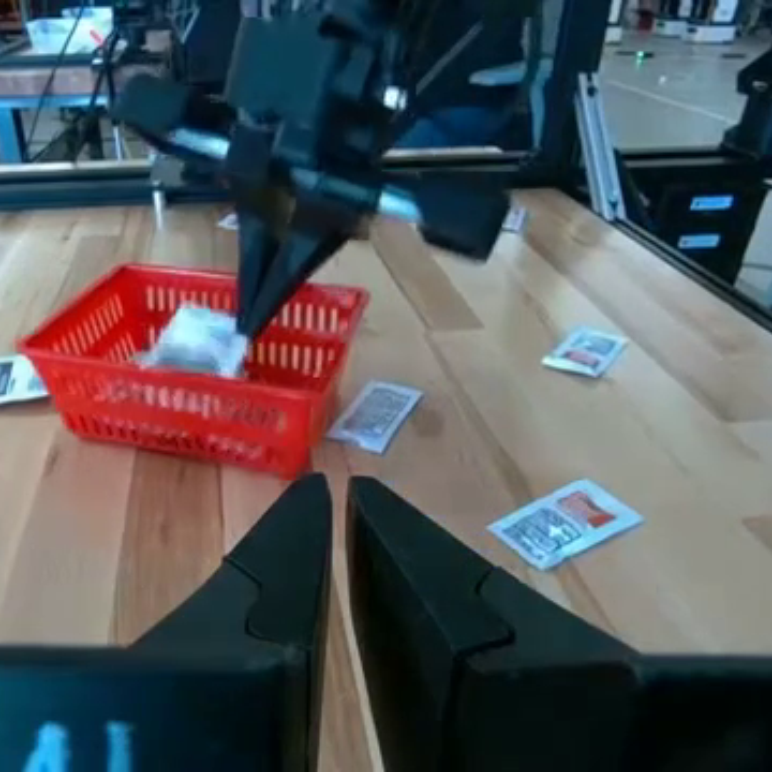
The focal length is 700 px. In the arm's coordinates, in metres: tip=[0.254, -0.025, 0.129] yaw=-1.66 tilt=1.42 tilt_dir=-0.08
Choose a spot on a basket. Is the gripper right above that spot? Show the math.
Basket: pixel (204, 397)
Going straight down, the gripper lands: below the image
Offset right in the image ≈ -0.050 m
Offset up in the image ≈ 0.192 m
Image right, in the arm's axes = (cos(yaw), sin(yaw)) = (cos(-1.66), sin(-1.66)) = (-0.089, -0.996)
Image up, in the arm's axes = (-sin(yaw), cos(yaw)) = (0.996, -0.089)
Move = offset right × image right + offset up × image up = -0.050 × (-0.089, -0.996) + 0.192 × (0.996, -0.089) = (0.196, 0.033) m
New position = tip + move = (0.254, -0.025) + (0.196, 0.033) = (0.450, 0.008) m
Distance to move = √(0.196² + 0.033²) = 0.199 m
Lined up (within 0.02 m)? 0.199 ≥ 0.02, so no
